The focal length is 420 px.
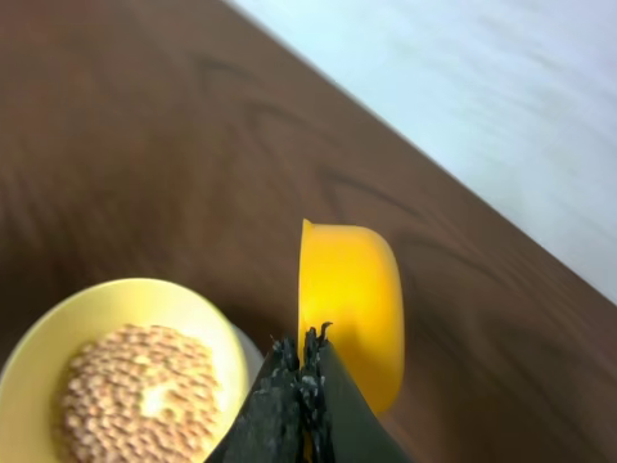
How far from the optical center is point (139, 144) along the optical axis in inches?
15.12

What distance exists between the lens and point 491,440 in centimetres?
29.9

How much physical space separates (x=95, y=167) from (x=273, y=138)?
0.17 metres

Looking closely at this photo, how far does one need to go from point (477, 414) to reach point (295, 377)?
0.911 ft

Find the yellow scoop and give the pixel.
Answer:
(355, 306)

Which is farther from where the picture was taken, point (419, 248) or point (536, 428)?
point (419, 248)

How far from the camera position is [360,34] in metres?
0.41

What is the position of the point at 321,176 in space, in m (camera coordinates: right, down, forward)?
(0.012, -0.052, 0.399)

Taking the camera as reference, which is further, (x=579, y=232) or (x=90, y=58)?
(x=90, y=58)

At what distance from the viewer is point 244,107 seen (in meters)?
0.43

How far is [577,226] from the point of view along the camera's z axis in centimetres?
36.0

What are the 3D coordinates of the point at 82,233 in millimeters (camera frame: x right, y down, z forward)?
(-183, 2, 329)

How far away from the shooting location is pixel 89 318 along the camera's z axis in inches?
9.17

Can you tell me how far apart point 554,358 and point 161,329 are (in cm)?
30.3

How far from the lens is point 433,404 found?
0.31m

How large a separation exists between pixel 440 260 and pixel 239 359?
0.22 meters

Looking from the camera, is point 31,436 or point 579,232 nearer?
point 31,436

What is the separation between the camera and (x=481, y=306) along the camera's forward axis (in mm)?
354
